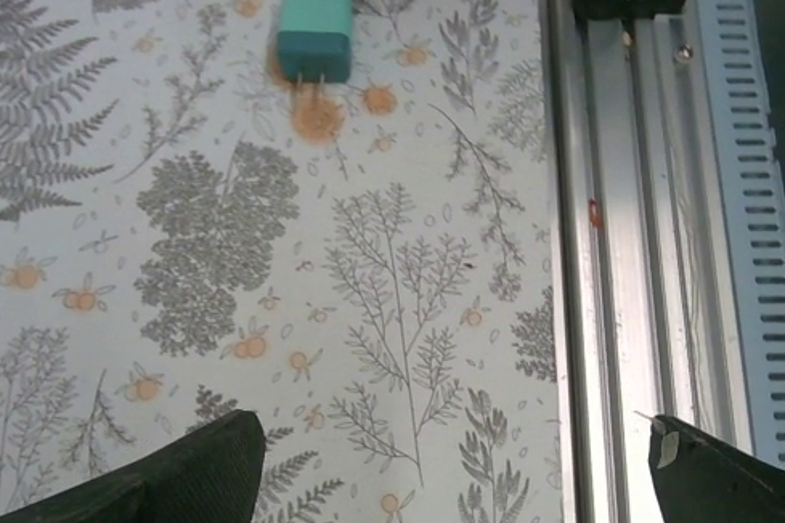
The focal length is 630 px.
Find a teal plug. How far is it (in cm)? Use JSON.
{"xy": [317, 16], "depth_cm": 35.7}
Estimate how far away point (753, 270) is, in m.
0.36
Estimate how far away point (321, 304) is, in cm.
34.3
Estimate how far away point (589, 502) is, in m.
0.32
